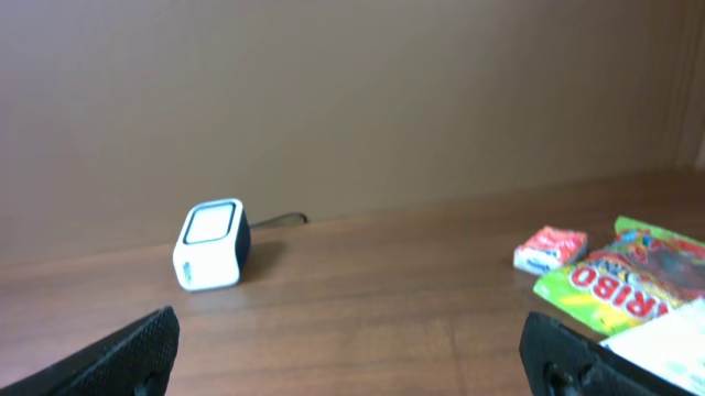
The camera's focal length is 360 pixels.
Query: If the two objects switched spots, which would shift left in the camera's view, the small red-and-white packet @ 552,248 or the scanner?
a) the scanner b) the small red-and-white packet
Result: b
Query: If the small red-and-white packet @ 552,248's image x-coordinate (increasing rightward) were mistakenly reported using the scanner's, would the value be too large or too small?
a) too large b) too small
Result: b
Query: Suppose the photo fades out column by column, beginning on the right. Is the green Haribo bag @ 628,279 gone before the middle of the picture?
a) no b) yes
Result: b
